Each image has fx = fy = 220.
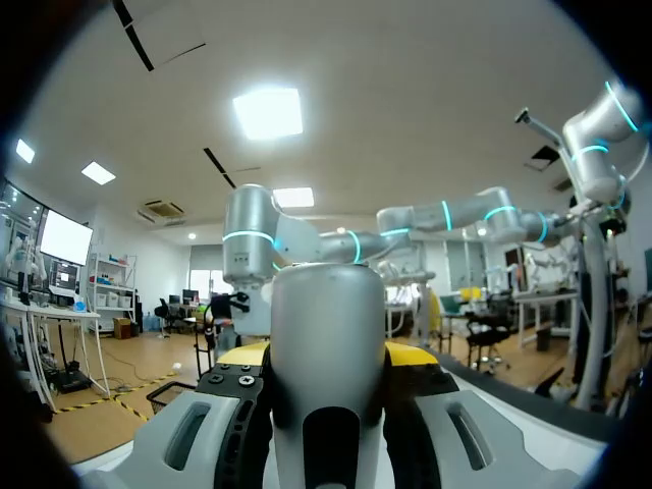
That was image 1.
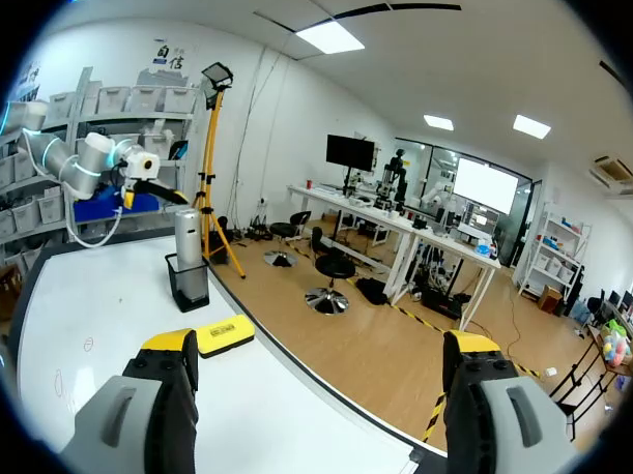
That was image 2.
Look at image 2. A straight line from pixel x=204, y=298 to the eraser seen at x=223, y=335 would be 0.12 meters long.
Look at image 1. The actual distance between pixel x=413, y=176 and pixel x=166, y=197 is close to 4.02 meters.
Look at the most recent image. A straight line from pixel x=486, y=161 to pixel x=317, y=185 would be 4.81 meters long.
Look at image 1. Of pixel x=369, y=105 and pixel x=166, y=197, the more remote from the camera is pixel x=166, y=197.
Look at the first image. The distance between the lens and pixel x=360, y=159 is 2.53 meters.
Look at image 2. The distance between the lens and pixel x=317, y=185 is 2.89 meters.
